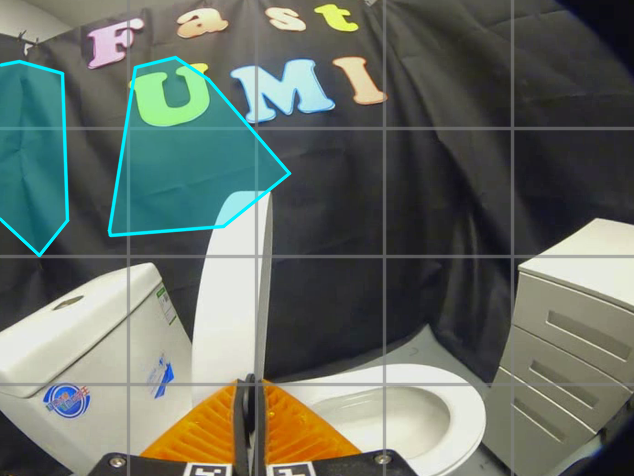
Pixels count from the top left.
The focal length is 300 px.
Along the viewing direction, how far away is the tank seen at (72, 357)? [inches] Somewhere near 7.2 in.
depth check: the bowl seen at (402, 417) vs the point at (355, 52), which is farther Farther: the point at (355, 52)
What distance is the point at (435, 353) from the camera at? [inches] Estimated at 43.8 in.
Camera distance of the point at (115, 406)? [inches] 8.1 in from the camera.
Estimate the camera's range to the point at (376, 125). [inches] About 47.2 in.
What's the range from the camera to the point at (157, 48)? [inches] About 35.6 in from the camera.
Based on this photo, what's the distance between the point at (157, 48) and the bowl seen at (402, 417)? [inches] About 63.0 in.
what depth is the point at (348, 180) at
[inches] I'd say 45.3 in.
